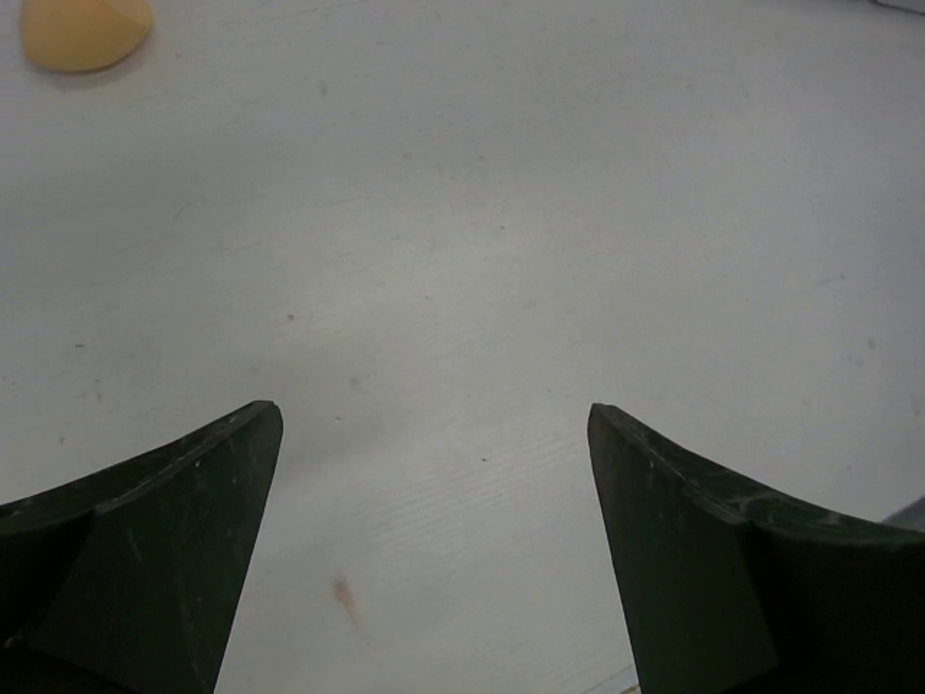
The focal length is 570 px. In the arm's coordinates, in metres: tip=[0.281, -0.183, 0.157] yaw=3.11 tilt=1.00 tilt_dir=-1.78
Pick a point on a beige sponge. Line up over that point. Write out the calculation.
Beige sponge: at (68, 35)
Going straight down, the gripper lands at: (369, 411)
Error right in the picture ≈ -0.134 m
Error up in the picture ≈ 0.159 m
Picture right, in the arm's axes = (cos(yaw), sin(yaw)) = (cos(3.11), sin(3.11)) = (-1.000, 0.032)
Picture up, in the arm's axes = (-sin(yaw), cos(yaw)) = (-0.032, -1.000)
Move = error right × picture right + error up × picture up = -0.134 × (-1.000, 0.032) + 0.159 × (-0.032, -1.000) = (0.129, -0.163) m
New position = tip + move = (0.281, -0.183) + (0.129, -0.163) = (0.410, -0.346) m
Length of the move = √(0.129² + (-0.163)²) = 0.208 m
Lined up before moving (within 0.02 m)? 0.208 ≥ 0.02, so no
